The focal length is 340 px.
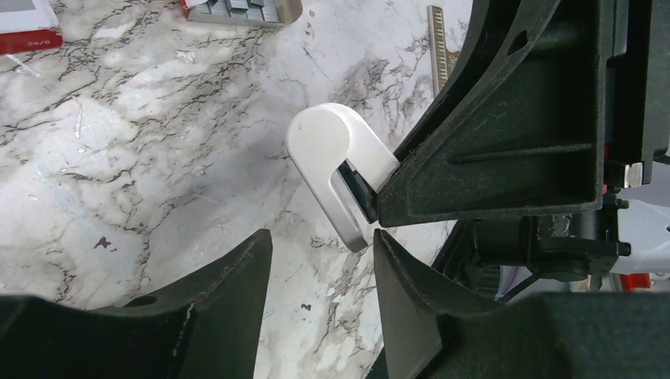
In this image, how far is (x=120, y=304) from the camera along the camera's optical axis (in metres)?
0.17

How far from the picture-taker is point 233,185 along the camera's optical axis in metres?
0.22

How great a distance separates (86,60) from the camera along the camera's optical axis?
0.17 m

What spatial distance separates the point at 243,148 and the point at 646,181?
0.668ft

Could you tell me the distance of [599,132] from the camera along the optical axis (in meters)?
0.12

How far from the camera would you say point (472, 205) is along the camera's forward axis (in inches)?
5.28

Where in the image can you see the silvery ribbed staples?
(241, 4)

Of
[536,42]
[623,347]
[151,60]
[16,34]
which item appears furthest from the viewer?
[151,60]

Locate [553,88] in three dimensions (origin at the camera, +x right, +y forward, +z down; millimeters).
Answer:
(80, 127, -39)

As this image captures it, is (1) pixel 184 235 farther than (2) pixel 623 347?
Yes

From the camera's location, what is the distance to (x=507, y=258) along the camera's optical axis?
400 millimetres

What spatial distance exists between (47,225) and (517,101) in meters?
0.21

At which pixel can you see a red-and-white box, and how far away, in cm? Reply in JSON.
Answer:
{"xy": [27, 24], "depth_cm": 14.1}

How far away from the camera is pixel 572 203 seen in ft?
0.41

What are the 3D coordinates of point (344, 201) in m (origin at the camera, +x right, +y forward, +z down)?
(0.002, 0.142, 0.003)

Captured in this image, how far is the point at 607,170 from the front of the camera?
12.8 cm

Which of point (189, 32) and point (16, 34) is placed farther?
point (189, 32)

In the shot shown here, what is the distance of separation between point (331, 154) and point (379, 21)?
265mm

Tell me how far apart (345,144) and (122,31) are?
0.467 feet
